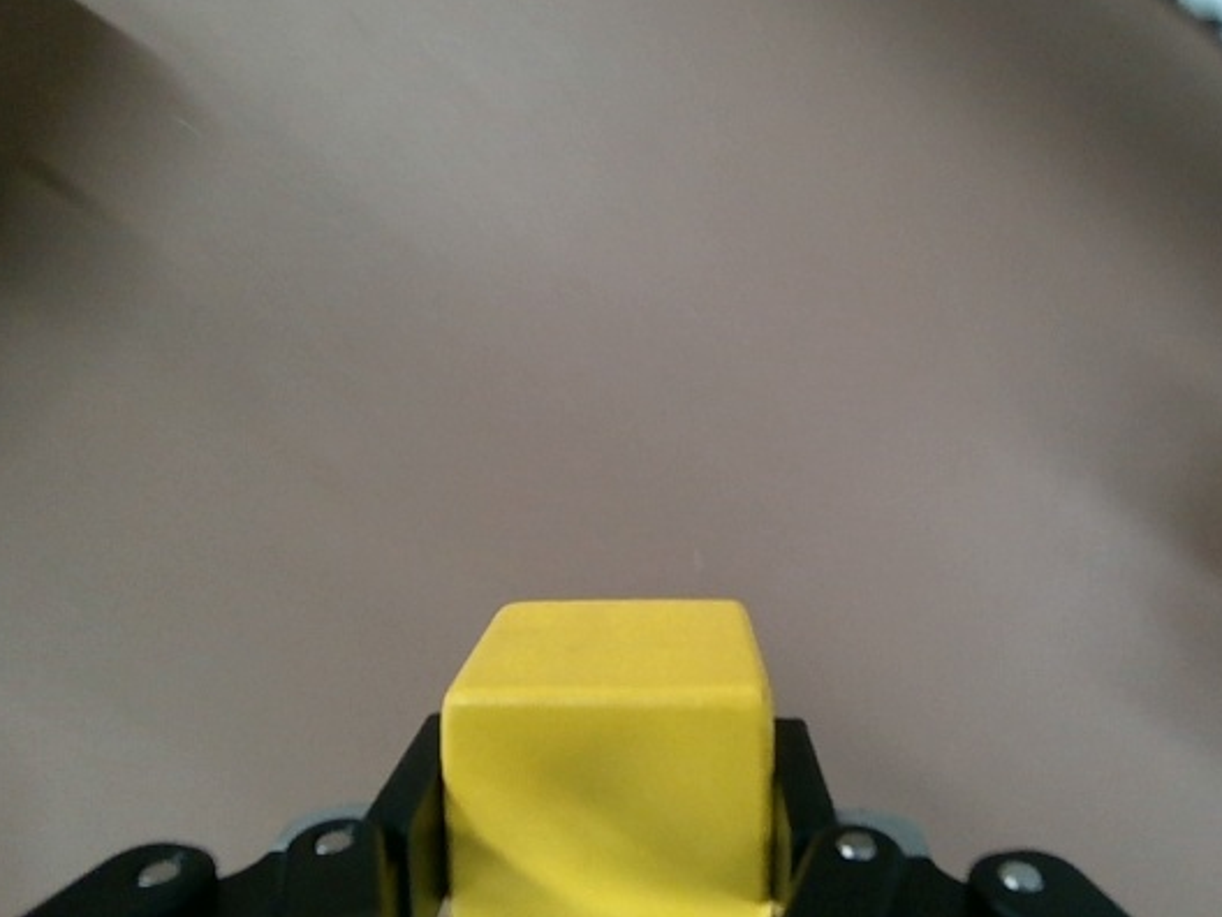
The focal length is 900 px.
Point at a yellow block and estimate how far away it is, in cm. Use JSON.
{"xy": [607, 774], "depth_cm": 13.0}
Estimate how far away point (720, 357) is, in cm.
56.6
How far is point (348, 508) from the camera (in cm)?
56.5
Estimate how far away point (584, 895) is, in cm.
13.1
